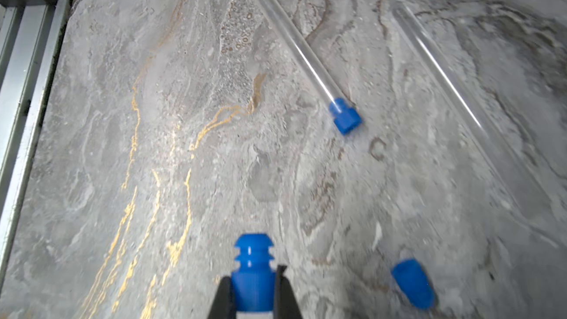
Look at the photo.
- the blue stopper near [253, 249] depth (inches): 4
